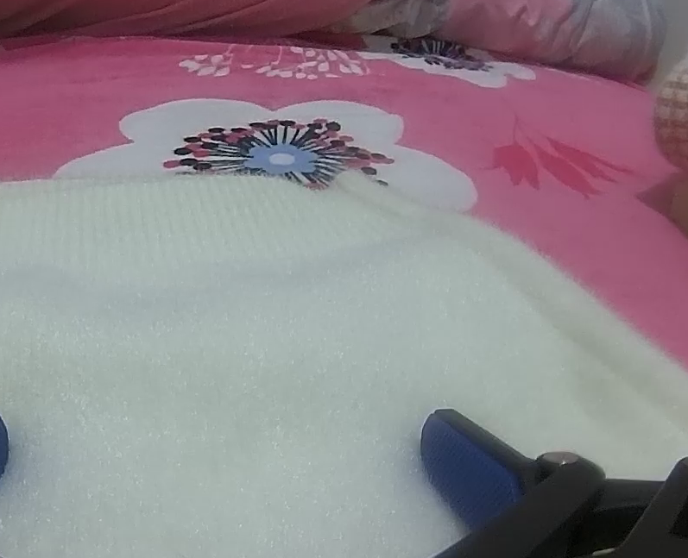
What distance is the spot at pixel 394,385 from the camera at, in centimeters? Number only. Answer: 15.0
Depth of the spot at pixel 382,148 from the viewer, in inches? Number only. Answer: 16.2
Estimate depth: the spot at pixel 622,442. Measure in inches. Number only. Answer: 5.5
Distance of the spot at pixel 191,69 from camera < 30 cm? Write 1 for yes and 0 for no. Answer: 0
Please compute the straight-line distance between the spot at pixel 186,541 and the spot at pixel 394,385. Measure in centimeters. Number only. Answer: 6.2
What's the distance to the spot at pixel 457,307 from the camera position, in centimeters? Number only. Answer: 17.9
